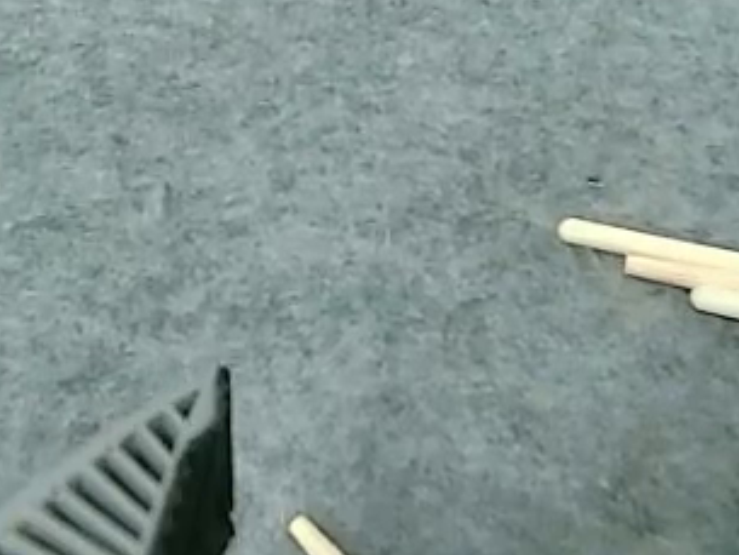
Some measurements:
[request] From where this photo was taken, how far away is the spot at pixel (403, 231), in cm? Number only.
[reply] 23.0
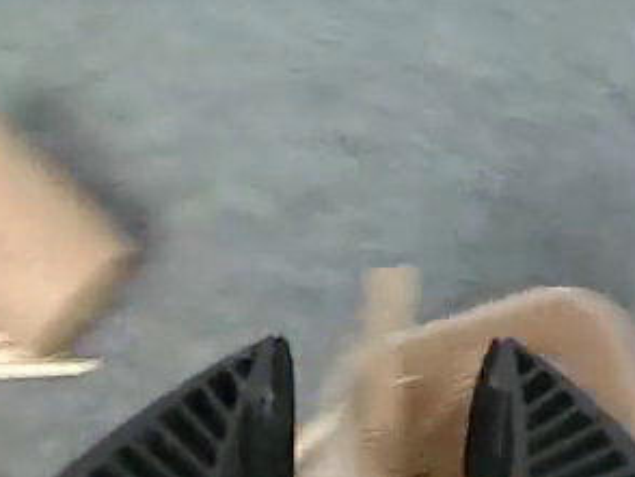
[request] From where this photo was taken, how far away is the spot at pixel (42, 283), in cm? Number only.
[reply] 34.7
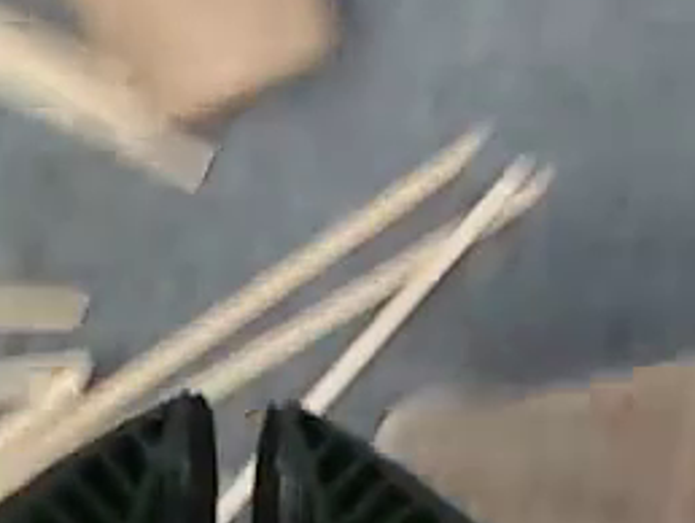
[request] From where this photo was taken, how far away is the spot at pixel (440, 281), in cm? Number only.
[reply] 33.8
